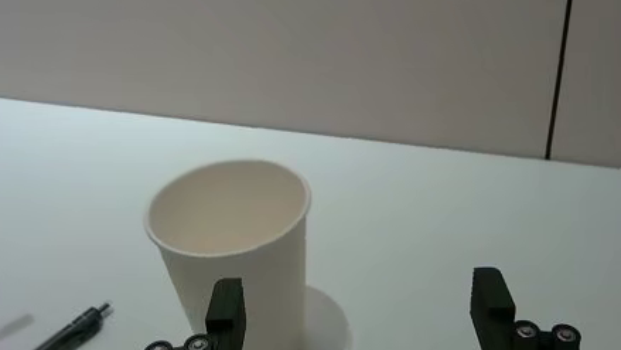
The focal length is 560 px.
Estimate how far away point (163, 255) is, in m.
0.275
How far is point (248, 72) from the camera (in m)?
0.575
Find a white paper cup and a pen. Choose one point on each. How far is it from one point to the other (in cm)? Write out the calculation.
White paper cup: pixel (229, 218), depth ≈ 33.8 cm
Pen: pixel (85, 325), depth ≈ 35.9 cm
Offset in the image plane ≈ 12.3 cm
Depth offset = 35.9 - 33.8 = 2.1 cm
Total distance = √(offset in the image plane² + depth offset²) = √(12.3² + 2.1²) = 12.5 cm
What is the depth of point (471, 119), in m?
0.526
